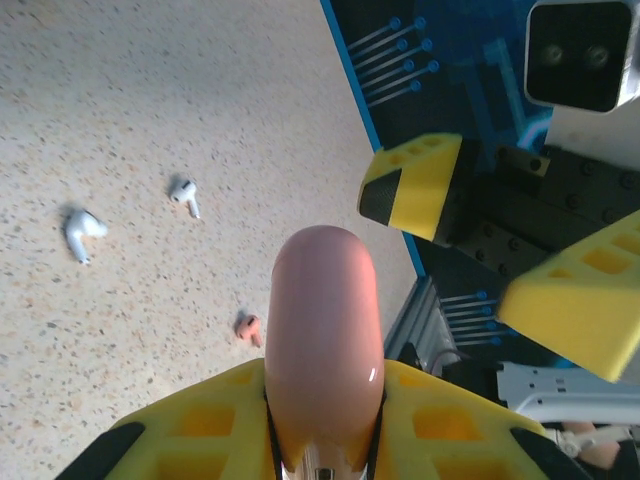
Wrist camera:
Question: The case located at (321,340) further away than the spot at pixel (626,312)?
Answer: no

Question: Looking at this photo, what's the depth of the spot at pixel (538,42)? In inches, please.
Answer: Depth: 6.3 in.

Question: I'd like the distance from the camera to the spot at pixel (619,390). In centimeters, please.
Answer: 40.3 cm.

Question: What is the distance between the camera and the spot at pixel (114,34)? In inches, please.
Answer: Roughly 11.8 in from the viewpoint.

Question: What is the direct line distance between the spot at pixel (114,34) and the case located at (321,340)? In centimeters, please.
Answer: I get 33.7 cm.

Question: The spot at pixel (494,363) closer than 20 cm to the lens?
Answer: no

